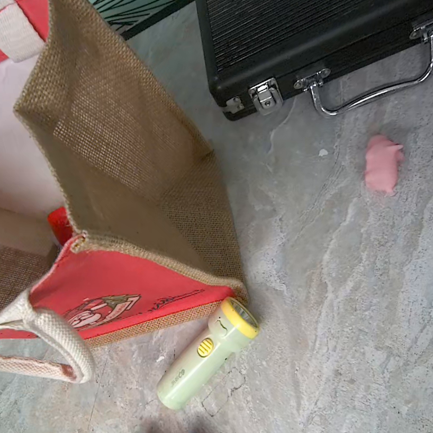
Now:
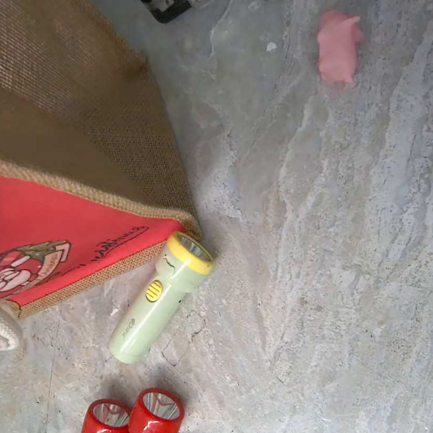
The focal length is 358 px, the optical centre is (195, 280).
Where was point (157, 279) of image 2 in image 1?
[209, 337]
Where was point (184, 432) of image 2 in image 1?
out of view
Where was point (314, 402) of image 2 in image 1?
out of view
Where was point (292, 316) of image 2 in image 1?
[326, 385]
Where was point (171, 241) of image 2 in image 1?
[225, 305]
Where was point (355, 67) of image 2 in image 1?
[395, 181]
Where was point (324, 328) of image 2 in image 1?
[355, 400]
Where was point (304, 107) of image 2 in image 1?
[348, 206]
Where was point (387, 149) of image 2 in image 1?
[420, 251]
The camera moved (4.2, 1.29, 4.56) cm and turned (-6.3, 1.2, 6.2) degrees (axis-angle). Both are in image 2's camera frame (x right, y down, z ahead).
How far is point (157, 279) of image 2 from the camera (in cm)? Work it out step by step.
Match in image 1: (209, 337)
Lens distortion: small
With the camera's turn undone = (209, 337) rotated by (6.3, -1.2, -6.2) degrees = (205, 296)
Disparity in x = 205 - 157 = 48 px
Pixels from centre = 205 - 195 = 10 px
Depth = (focal length * move right - pixels from centre * move ahead) / disparity = (358 * 4.2 - 10 * 4.56) / 48 = (1503.6 - 45.6) / 48 = 1458 / 48 = 30.4 cm
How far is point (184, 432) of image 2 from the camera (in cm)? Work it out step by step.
Match in image 1: out of view, so can't triangulate
Estimated depth ≈ 33.5 cm
